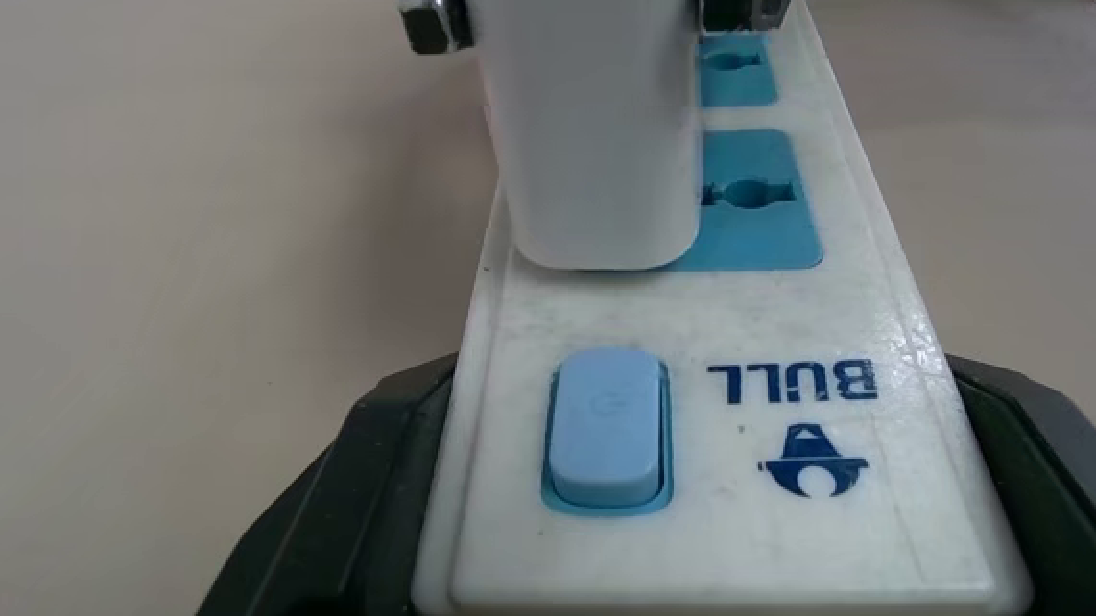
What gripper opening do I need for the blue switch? 1.2 cm
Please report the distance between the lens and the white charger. 7.4 cm
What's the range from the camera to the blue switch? 7.5 cm
